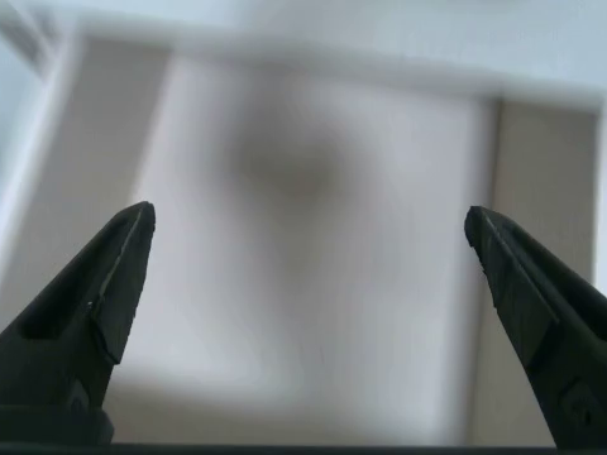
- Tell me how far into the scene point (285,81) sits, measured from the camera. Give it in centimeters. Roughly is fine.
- about 43 cm
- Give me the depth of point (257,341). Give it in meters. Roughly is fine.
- about 0.36 m
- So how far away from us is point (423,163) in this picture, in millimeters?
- about 399 mm
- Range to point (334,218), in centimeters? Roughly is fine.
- about 39 cm
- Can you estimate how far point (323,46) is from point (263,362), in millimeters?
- about 253 mm
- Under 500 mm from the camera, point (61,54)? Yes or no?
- yes
